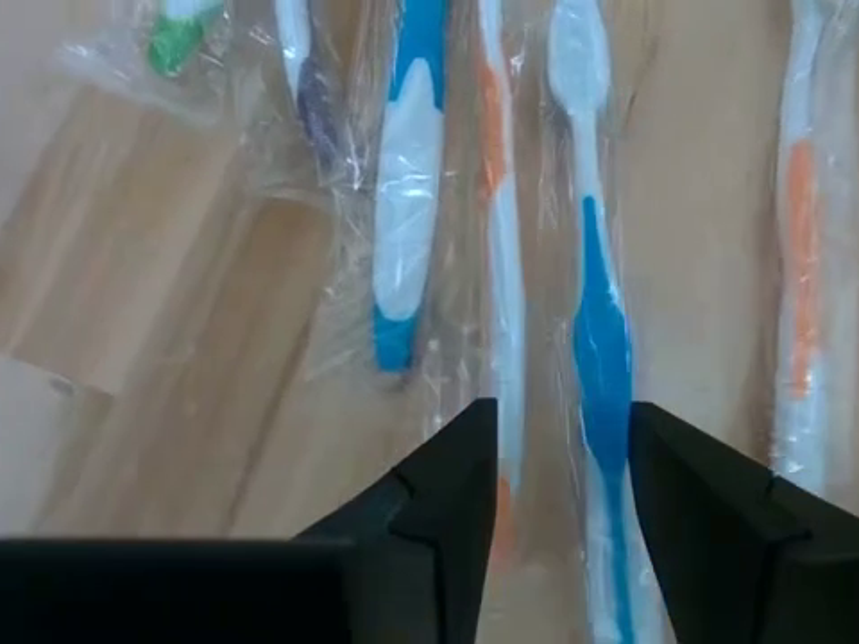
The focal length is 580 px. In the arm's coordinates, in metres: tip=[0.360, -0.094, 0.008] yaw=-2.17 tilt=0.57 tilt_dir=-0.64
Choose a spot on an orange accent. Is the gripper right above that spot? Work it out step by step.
Orange accent: at (802, 278)
Going straight down, the gripper lands at: (555, 427)
Error right in the image ≈ 0.057 m
Error up in the image ≈ 0.034 m
Image right, in the arm's axes = (cos(yaw), sin(yaw)) = (cos(-2.17), sin(-2.17)) = (-0.564, -0.826)
Image up, in the arm's axes = (-sin(yaw), cos(yaw)) = (0.826, -0.564)
Move = error right × image right + error up × image up = 0.057 × (-0.564, -0.826) + 0.034 × (0.826, -0.564) = (-0.004, -0.066) m
Goal = tip + move = (0.360, -0.094) + (-0.004, -0.066) = (0.356, -0.160) m
Distance to move = √((-0.004)² + (-0.066)²) = 0.066 m
Lined up (within 0.02 m)? 0.066 ≥ 0.02, so no
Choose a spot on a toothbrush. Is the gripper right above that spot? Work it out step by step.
Toothbrush: at (405, 186)
Going straight down, the gripper lands at: (555, 427)
Error right in the image ≈ -0.034 m
Error up in the image ≈ 0.054 m
Image right, in the arm's axes = (cos(yaw), sin(yaw)) = (cos(-2.17), sin(-2.17)) = (-0.564, -0.826)
Image up, in the arm's axes = (-sin(yaw), cos(yaw)) = (0.826, -0.564)
Move = error right × image right + error up × image up = -0.034 × (-0.564, -0.826) + 0.054 × (0.826, -0.564) = (0.064, -0.002) m
Goal = tip + move = (0.360, -0.094) + (0.064, -0.002) = (0.424, -0.096) m
Distance to move = √(0.064² + (-0.002)²) = 0.064 m
Lined up (within 0.02 m)? 0.064 ≥ 0.02, so no
